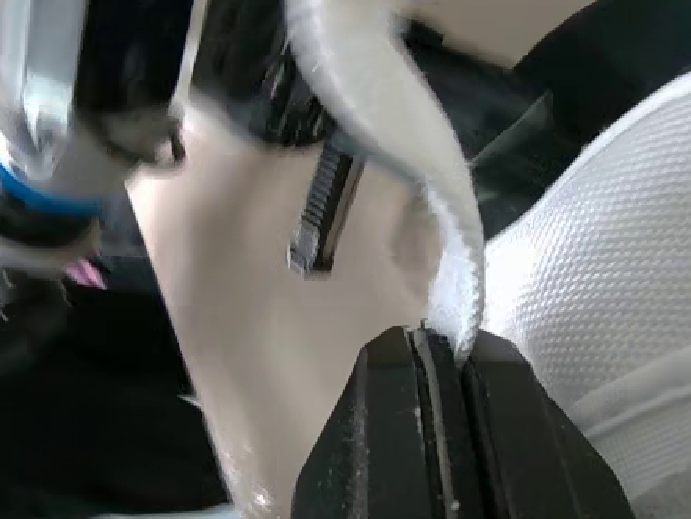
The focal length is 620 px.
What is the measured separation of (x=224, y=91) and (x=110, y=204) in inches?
5.92

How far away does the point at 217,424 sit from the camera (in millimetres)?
282

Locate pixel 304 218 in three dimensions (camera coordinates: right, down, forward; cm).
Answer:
(-1.2, -1.2, 18.6)

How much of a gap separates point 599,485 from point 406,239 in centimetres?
14.3

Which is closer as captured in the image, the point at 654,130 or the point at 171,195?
the point at 654,130

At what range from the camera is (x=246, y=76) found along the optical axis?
0.477 ft

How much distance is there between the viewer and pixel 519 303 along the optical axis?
104 millimetres

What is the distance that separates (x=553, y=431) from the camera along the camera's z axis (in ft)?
0.207

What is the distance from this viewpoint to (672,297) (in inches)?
3.35

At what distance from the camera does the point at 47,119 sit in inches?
5.05

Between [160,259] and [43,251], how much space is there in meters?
0.088

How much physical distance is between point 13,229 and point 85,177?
0.047 metres

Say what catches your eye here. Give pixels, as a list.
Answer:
- white strap [394,107]

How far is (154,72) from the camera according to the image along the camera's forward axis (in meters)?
0.138

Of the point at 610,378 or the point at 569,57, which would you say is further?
the point at 569,57

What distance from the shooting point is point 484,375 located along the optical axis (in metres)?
0.070

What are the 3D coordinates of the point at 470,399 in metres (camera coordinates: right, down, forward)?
(0.014, 0.016, 0.067)
